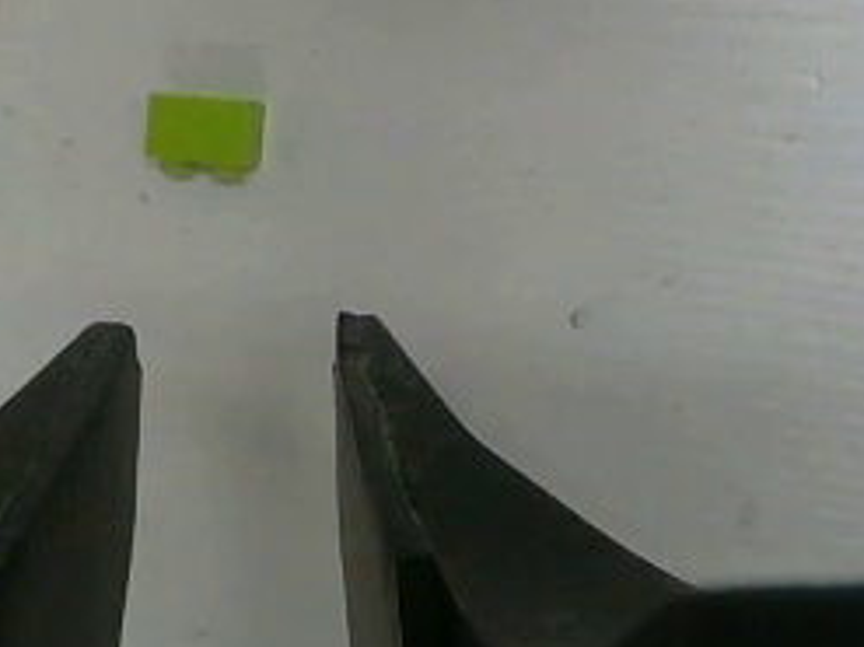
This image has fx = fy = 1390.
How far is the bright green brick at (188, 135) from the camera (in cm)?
21.3
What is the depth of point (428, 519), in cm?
9.1
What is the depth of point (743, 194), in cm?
18.2
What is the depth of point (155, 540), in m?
0.210
